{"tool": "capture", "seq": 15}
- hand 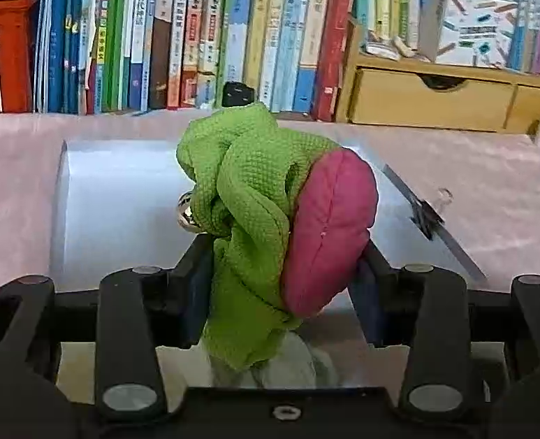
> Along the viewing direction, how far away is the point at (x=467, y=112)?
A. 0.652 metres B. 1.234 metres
A. 0.652 metres
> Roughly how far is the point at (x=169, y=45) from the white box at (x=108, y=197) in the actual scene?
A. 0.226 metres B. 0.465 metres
A. 0.226 metres
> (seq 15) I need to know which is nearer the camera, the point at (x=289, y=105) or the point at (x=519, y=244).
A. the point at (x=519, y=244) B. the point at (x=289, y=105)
A. the point at (x=519, y=244)
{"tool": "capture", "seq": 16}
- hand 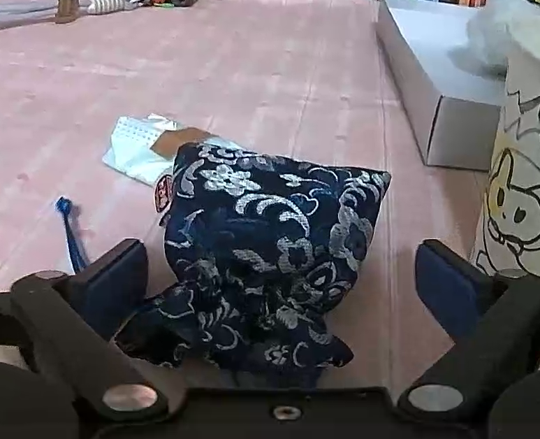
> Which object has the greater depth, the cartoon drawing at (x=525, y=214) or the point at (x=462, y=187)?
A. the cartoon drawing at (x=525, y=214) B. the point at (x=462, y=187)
B. the point at (x=462, y=187)
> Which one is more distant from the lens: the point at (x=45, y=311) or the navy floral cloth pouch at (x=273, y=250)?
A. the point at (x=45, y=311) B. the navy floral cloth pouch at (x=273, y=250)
B. the navy floral cloth pouch at (x=273, y=250)
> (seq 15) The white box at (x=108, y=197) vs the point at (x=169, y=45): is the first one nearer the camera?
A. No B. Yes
B. Yes
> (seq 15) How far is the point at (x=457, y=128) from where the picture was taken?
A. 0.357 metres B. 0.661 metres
B. 0.661 metres
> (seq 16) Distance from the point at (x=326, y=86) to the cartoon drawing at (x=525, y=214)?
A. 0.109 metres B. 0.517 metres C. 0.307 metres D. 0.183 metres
D. 0.183 metres
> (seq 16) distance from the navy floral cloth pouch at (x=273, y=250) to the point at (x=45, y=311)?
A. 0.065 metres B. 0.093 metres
A. 0.065 metres
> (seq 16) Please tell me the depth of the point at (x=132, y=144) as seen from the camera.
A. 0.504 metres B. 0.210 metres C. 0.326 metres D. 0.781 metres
B. 0.210 metres
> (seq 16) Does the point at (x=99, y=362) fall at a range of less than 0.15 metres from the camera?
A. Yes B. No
A. Yes
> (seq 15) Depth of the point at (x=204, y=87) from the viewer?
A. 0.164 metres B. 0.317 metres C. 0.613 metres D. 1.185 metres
C. 0.613 metres
